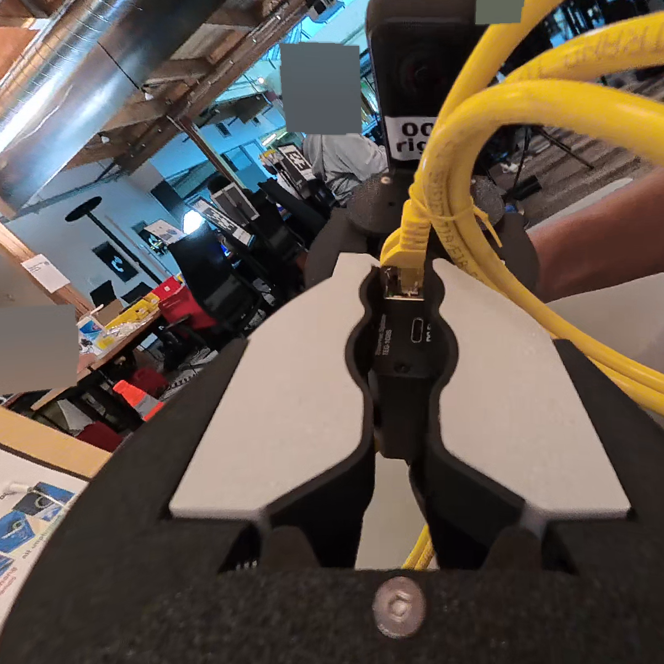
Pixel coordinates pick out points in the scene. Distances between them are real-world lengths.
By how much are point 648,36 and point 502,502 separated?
72 mm

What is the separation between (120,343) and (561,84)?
2.895 metres

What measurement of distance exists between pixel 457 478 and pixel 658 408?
0.273 ft

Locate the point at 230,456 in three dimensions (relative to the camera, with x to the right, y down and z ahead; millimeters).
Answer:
(-15, 19, 75)

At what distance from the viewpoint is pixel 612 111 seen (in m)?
0.053

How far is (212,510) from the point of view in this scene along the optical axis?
6.8cm

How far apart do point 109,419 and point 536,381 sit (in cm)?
540.5

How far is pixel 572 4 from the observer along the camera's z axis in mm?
3737

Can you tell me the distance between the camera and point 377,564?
0.354 metres

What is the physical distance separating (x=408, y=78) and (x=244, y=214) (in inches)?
134.36

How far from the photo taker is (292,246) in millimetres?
4023

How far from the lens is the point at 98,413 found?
4.804 meters

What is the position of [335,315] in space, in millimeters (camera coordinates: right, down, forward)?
(2, -4, 102)

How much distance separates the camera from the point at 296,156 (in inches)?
112.91

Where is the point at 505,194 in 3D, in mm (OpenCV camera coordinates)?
(1104, -878, 2587)

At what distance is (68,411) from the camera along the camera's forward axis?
517.5 centimetres

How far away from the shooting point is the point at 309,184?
9.597ft
